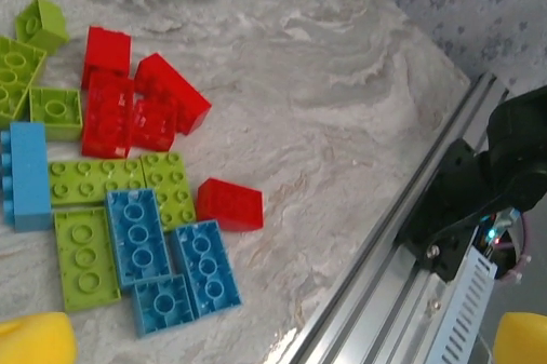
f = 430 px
If we drive the gripper forward 20in, do the fingertips go past the point where they'd be even with the blue lego located at column 24, row 144? -> Yep
Relative to the blue lego located at column 24, row 144, is the blue brick located at column 138, row 244 on the left or the right in the image? -> Right
Would the gripper's fingertips be past the blue brick located at column 138, row 244 after a 9.1in push forward? -> Yep
